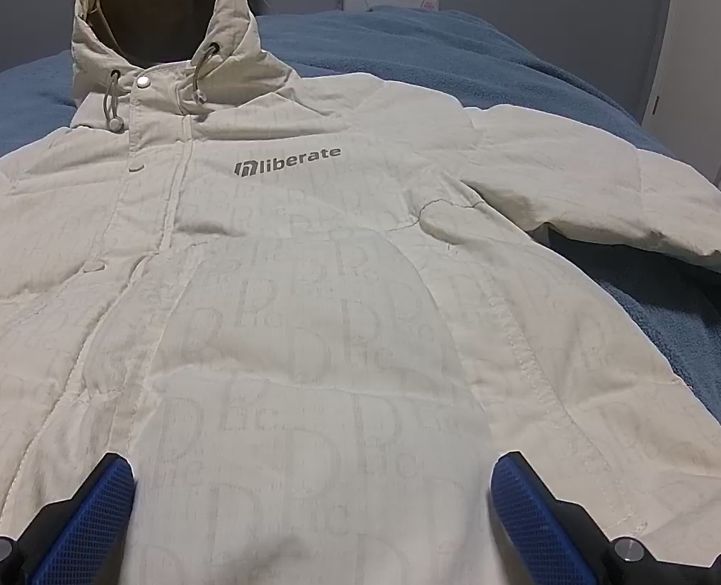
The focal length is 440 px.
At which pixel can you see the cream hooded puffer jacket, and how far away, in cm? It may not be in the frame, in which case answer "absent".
(318, 337), 14.6 centimeters

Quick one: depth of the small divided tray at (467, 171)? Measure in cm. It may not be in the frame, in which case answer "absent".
absent

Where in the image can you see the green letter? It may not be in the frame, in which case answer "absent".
absent

